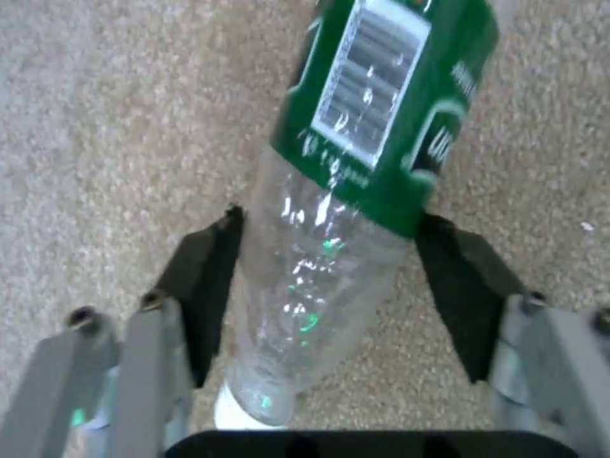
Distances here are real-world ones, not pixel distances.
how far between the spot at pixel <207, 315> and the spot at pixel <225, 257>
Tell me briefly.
Best guess: 2.2 cm.

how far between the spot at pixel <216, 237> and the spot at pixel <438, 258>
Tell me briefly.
Best guess: 7.7 cm.

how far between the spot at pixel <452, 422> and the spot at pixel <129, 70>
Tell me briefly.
Best guess: 21.0 cm.

